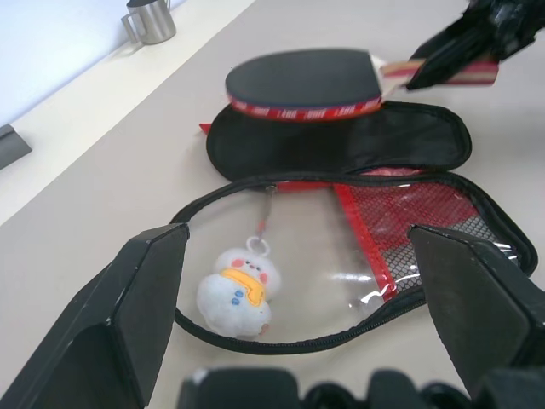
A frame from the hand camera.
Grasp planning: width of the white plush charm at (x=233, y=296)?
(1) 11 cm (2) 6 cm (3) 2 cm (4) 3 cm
(2) 6 cm
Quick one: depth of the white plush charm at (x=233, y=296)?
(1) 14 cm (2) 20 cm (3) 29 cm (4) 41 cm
(2) 20 cm
